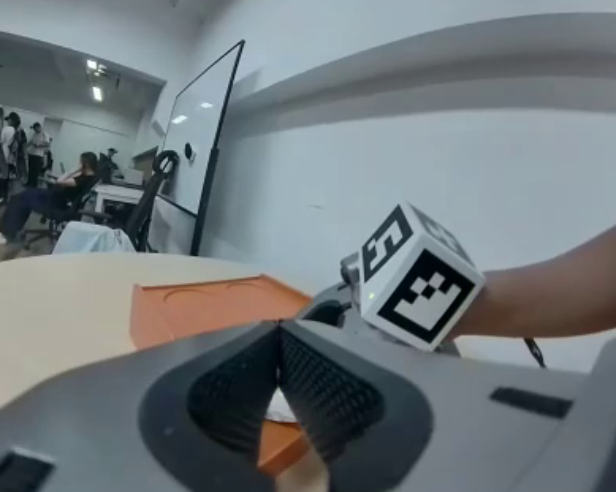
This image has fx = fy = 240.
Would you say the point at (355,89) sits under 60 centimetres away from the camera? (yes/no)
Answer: No
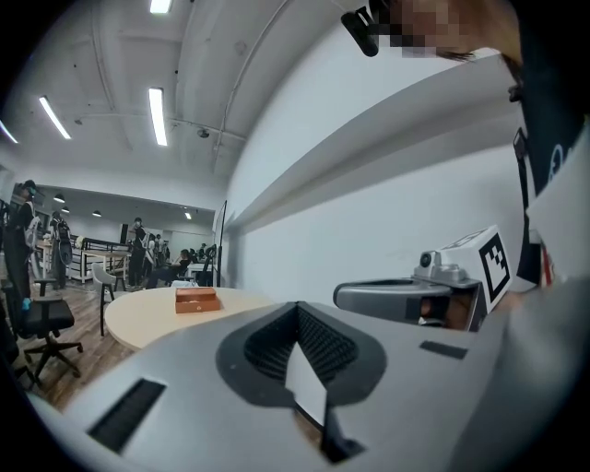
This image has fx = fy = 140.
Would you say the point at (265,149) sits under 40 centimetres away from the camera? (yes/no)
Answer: No
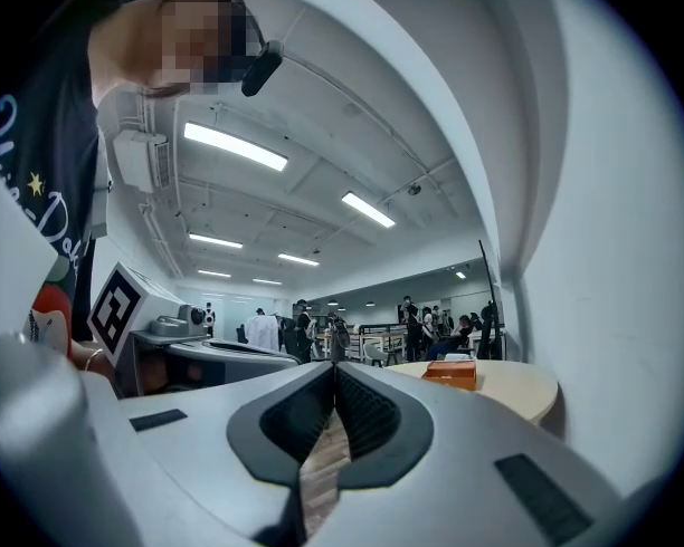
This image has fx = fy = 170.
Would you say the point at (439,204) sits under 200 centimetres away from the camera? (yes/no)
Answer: No
